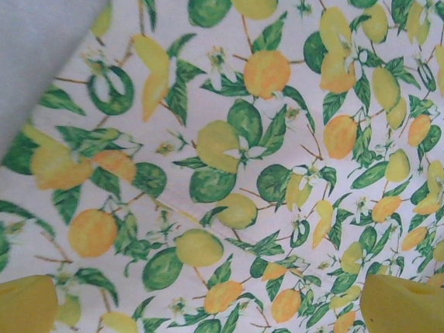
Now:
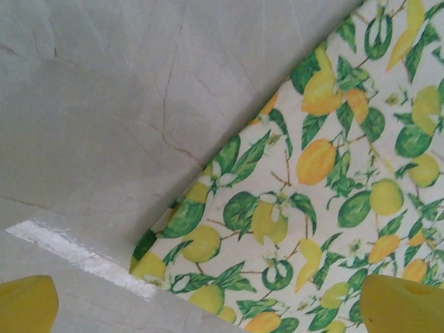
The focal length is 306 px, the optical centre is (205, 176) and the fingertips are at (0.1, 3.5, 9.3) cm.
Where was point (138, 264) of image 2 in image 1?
out of view
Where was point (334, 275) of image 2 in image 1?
out of view
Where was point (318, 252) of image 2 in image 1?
[131, 322]
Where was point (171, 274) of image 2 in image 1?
out of view
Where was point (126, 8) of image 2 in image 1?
out of view
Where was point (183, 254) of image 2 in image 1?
out of view
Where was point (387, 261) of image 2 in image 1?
[244, 301]
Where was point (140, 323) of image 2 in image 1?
out of view
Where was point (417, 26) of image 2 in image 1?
[165, 66]
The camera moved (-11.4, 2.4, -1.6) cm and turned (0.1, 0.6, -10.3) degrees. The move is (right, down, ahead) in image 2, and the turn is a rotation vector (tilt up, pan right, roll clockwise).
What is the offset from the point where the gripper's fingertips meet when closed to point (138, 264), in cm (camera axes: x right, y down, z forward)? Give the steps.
In image 1: out of view, so can't triangulate
Depth ~ 13.0 cm
Right of the camera = (x - centre x) * depth / focal length = (138 - 205) * 13.0 / 306 = -2.8 cm
Down from the camera = (y - centre y) * depth / focal length = (264 - 176) * 13.0 / 306 = 3.7 cm
Offset = (right, down, depth) - fingertips = (-2.8, 3.7, 13.0) - (0.1, 3.5, 9.3) = (-2.9, 0.2, 3.7) cm
Between the fingers? no
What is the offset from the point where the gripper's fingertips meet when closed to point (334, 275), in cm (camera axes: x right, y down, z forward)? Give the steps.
In image 1: out of view, so can't triangulate
Depth ~ 18.1 cm
Right of the camera = (x - centre x) * depth / focal length = (334 - 205) * 18.1 / 306 = 7.6 cm
Down from the camera = (y - centre y) * depth / focal length = (275 - 176) * 18.1 / 306 = 5.9 cm
Offset = (right, down, depth) - fingertips = (7.6, 5.9, 18.1) - (0.1, 3.5, 9.3) = (7.5, 2.4, 8.8) cm
Between the fingers? no
